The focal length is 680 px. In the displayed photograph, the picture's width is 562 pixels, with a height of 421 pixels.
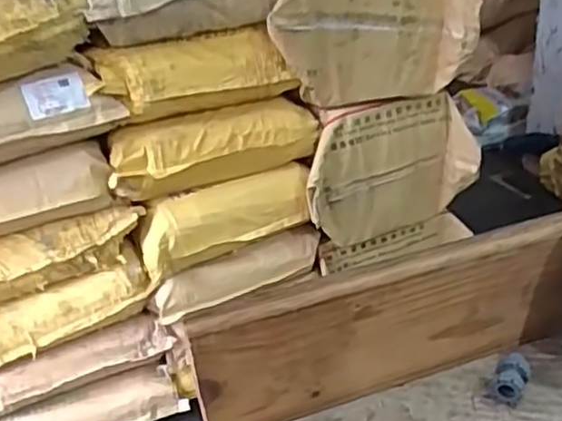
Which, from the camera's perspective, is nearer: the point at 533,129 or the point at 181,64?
the point at 181,64

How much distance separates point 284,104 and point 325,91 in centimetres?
8.7

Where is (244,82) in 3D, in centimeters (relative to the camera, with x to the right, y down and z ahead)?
(-6.7, -23.8, 131.0)

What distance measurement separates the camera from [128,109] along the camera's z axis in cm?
127.0

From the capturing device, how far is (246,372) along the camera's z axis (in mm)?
424

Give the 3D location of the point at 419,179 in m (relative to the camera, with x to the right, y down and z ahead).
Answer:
(0.310, -0.068, 1.525)

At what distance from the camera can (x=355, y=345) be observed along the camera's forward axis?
453 millimetres

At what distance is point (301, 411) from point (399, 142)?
3.574 ft

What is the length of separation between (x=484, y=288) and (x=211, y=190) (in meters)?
0.975

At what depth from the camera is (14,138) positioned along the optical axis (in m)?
1.190

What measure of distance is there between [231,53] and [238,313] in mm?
998

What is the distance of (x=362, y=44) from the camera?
1.369 metres

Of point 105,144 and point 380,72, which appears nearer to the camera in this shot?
point 105,144

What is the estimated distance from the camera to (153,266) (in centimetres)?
137.2

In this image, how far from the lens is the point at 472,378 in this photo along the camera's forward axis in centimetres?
48.0

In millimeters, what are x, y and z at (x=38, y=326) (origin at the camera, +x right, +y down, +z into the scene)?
(-471, 227, 1320)

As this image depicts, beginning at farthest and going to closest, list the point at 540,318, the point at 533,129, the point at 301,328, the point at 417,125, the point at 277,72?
the point at 533,129, the point at 417,125, the point at 277,72, the point at 540,318, the point at 301,328

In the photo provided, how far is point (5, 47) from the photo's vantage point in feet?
3.661

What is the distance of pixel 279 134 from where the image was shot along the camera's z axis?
1364mm

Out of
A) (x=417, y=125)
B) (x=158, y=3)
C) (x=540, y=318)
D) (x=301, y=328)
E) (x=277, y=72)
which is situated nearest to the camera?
(x=301, y=328)

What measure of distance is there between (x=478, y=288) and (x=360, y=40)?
0.973 meters

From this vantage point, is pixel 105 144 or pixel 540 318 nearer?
pixel 540 318

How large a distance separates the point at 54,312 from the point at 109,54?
499 mm
